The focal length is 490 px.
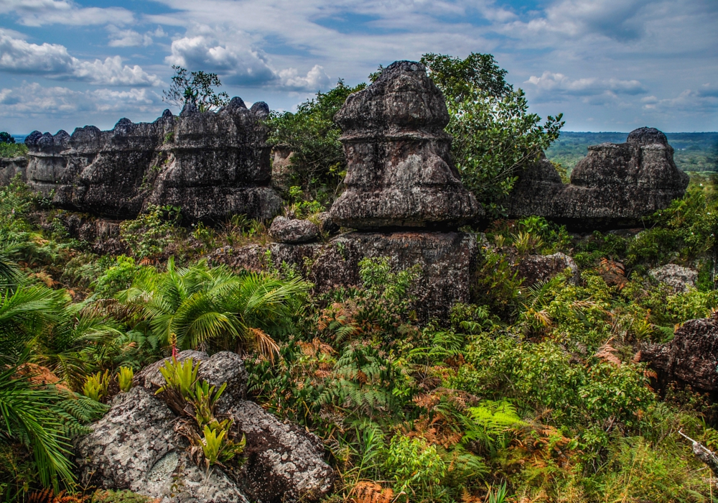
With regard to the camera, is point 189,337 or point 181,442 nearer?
point 181,442

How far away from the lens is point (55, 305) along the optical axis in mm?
5695

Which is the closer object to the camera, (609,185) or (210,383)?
(210,383)

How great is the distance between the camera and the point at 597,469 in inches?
183

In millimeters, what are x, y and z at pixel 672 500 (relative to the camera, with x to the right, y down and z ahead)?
(2700, 2143, 4184)

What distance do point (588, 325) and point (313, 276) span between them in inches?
172

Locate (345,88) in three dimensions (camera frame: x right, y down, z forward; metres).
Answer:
(-0.34, -4.24, 12.61)

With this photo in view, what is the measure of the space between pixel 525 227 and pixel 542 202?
89 centimetres

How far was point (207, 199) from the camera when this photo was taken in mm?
10562

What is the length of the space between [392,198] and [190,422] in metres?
4.62

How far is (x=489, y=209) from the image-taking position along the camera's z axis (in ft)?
32.6

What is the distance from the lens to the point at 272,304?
6961 mm

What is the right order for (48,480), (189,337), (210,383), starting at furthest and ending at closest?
(189,337) → (210,383) → (48,480)

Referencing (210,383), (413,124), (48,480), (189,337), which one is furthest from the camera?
(413,124)

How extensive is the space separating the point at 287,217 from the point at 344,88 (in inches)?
180

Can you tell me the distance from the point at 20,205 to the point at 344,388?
41.1 feet

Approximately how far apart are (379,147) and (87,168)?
27.2 feet

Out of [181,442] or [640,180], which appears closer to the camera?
[181,442]

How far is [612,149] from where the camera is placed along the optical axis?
9773 millimetres

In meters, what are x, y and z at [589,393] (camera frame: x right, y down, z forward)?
(2.29, 1.41, 4.82)

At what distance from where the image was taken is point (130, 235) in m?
10.1

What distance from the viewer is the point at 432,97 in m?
8.26

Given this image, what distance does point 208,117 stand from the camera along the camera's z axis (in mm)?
10539
